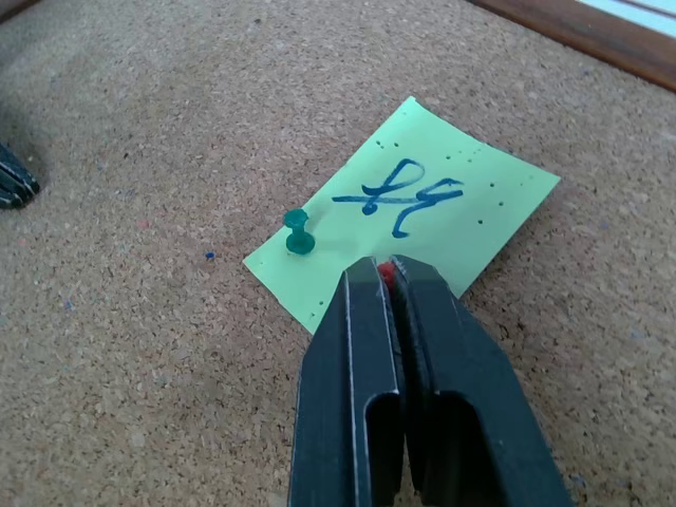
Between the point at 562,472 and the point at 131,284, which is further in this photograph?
the point at 131,284

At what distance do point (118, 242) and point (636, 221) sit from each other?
146mm

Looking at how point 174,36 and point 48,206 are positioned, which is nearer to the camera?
point 48,206

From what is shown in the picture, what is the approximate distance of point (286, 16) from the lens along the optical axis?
0.169 m

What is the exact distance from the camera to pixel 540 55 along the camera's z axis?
0.443ft

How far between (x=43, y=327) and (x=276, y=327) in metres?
0.071

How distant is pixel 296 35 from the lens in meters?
0.162

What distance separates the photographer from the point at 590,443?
8.4cm

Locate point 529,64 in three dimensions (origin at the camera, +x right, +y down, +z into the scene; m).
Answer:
(0.064, -0.061, 0.134)

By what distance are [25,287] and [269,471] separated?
0.096 metres

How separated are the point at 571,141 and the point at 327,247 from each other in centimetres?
7.6

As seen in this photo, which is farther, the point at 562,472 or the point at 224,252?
the point at 224,252

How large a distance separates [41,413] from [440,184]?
12.4 centimetres

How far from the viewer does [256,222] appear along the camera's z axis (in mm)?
124

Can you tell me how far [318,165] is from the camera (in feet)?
0.427

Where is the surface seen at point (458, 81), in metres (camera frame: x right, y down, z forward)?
(0.042, -0.056, 0.136)

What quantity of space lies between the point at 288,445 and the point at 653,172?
0.379ft

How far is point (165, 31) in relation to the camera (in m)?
0.179

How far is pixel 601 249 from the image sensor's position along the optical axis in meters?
0.102

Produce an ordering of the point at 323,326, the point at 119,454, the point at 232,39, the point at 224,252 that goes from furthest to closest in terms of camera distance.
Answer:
the point at 232,39
the point at 224,252
the point at 119,454
the point at 323,326

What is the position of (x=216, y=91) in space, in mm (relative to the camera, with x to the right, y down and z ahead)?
(-44, -60, 155)

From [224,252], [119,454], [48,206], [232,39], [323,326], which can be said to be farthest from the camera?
[232,39]

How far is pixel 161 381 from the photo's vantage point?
106mm
